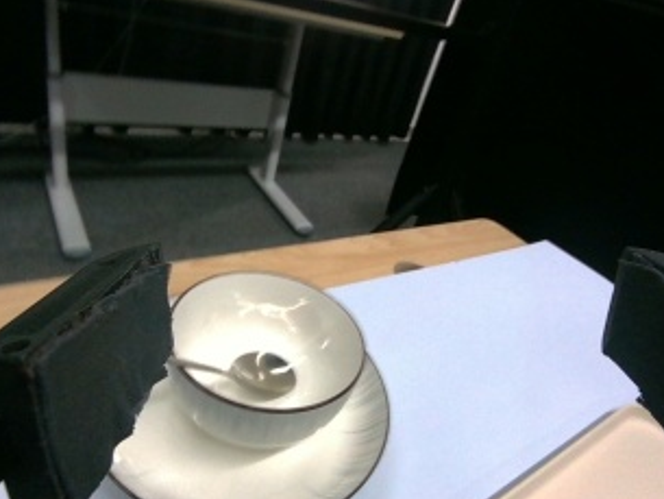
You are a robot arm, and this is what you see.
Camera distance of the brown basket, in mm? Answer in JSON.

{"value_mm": null}

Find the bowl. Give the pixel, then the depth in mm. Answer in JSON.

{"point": [264, 354], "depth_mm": 309}

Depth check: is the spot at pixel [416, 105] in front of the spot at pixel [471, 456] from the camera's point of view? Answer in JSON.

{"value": false}

